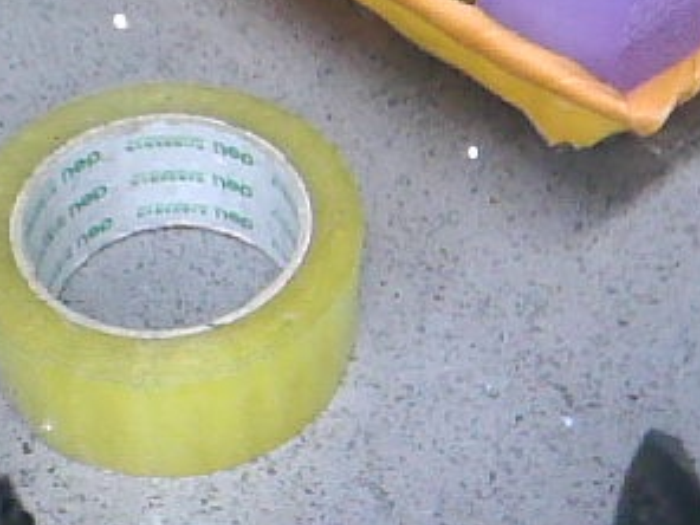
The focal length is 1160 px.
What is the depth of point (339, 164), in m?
0.336
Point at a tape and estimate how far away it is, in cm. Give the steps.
Location: (138, 159)
Opposite edges: (160, 86), (160, 474)
Apparent size = 474 - 86 = 388 px
True size ≈ 11.7 cm
Distance from the camera = focal length * true size / apparent size = 1160 * 11.7 / 388 = 35.0 cm
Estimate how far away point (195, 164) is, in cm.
35.8
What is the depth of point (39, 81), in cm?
42.0
